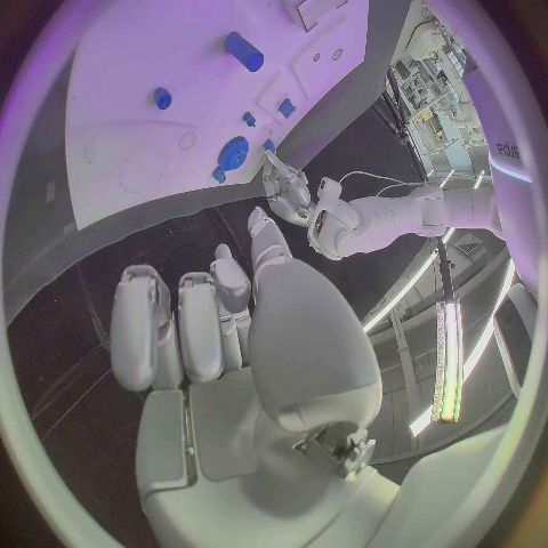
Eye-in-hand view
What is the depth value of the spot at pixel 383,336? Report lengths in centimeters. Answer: 218.4cm
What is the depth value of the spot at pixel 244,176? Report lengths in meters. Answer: 0.368m
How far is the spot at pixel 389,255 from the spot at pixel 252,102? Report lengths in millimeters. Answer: 1324mm
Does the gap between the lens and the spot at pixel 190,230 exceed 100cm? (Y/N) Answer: N
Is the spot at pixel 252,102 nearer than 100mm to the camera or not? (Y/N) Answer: N
